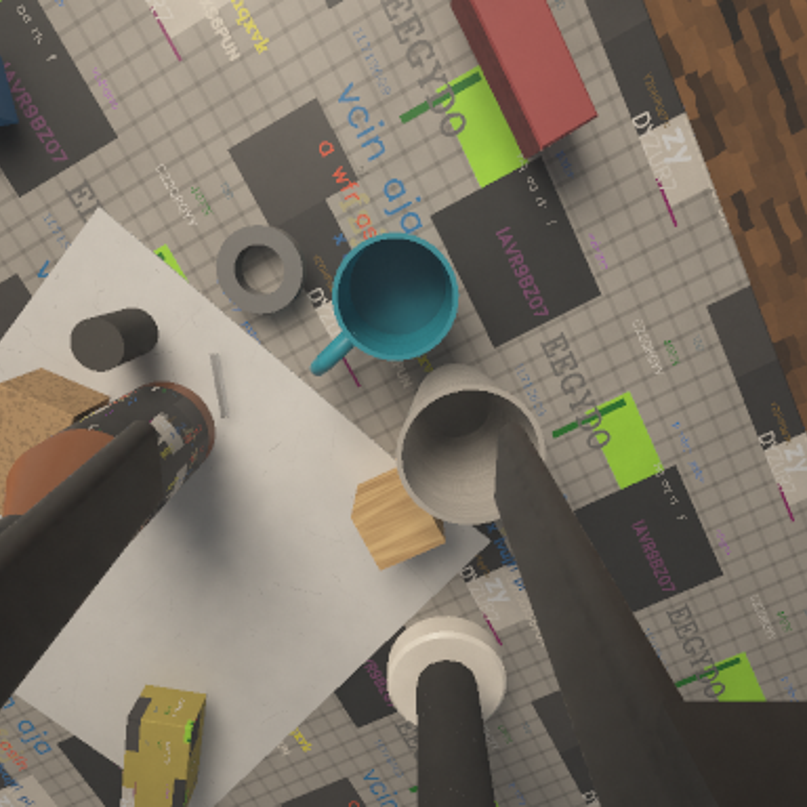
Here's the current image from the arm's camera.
- Give the two-axis move, ignoring depth, that centers the gripper on the block located at 394,522. In millimetres, please. Use signs: + is right and up.
= 16, -136
- Can you confirm the jaws are lined up with the roll of tape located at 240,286 to within 50 millimeters?
= no
- My fingers vs the mug located at 391,299: how far apart, left to right? In millimetres, please. Use signs: + is right.
= 14
- what's the forward distance to the cup located at 459,442 from the fingertips along the gripper's axis
In millimetres, please.
= 270
- With 200 millimeters more along my pointing direction, would I still be short of the roll of tape?
= yes
